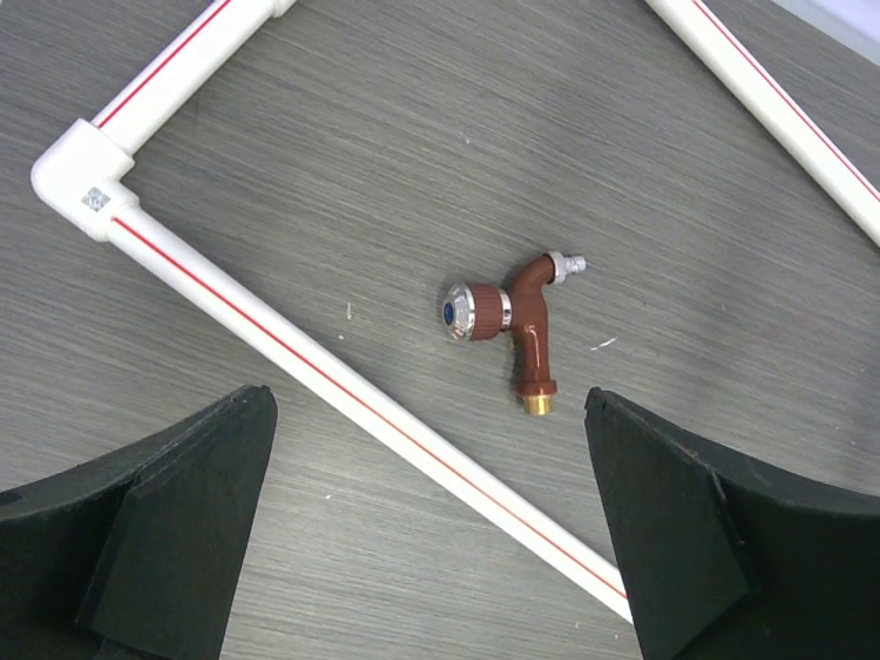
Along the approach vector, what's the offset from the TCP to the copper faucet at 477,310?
14.4 cm from the fingertips.
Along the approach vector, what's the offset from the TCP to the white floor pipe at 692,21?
35.6 cm from the fingertips.
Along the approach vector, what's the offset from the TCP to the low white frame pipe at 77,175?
16.6 cm from the fingertips.
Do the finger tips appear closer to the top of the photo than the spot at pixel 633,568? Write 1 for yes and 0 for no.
1.
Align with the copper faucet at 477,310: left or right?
Going by the photo, right.
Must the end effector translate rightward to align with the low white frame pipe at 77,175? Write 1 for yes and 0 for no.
0
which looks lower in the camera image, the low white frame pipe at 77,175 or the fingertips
The fingertips are lower in the camera image.
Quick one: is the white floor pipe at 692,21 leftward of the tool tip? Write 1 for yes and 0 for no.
0
